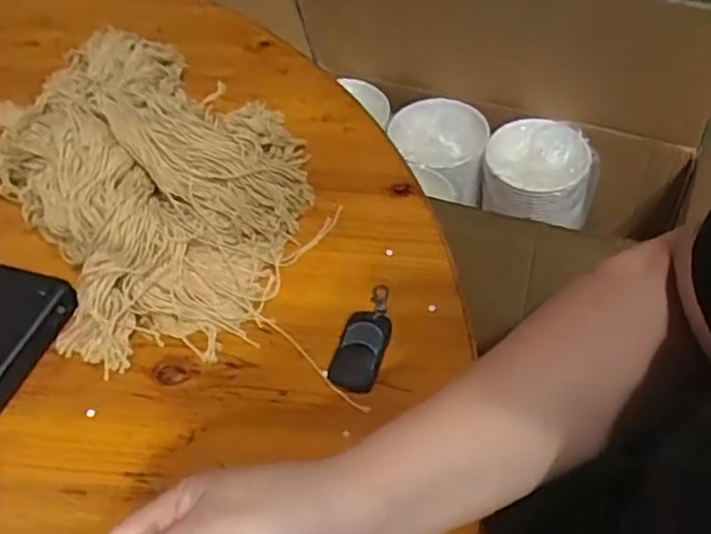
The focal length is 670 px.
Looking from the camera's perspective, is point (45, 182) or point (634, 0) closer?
point (45, 182)

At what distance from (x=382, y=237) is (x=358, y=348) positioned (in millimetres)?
122

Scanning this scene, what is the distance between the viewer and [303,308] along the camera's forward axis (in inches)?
21.66

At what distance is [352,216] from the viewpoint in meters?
0.61

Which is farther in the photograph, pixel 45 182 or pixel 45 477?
pixel 45 182

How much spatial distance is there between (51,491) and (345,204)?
312mm

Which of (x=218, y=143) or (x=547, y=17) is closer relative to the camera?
(x=218, y=143)

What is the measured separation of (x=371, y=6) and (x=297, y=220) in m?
0.60

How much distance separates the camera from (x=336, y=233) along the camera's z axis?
1.941 ft

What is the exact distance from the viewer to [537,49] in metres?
1.07

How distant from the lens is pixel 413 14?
1.09 meters

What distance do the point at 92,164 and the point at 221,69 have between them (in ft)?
0.76

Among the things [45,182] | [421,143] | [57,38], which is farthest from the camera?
[421,143]

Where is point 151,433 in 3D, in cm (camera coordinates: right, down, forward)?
(-14.1, 11.9, 49.9)

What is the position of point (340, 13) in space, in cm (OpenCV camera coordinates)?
(-1.5, -38.7, 110.0)

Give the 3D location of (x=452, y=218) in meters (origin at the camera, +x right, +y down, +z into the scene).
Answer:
(0.098, -0.048, 0.669)

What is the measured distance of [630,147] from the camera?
3.467 ft

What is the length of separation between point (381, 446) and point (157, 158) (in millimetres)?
320

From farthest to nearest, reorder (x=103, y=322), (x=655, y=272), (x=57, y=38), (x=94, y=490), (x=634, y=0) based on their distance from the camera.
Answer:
(x=634, y=0)
(x=57, y=38)
(x=103, y=322)
(x=94, y=490)
(x=655, y=272)

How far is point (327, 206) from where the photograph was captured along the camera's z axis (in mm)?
617

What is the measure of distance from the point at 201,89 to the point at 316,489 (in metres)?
0.51

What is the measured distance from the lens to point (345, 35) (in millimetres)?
1150

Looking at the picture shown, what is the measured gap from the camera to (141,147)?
56.1 centimetres
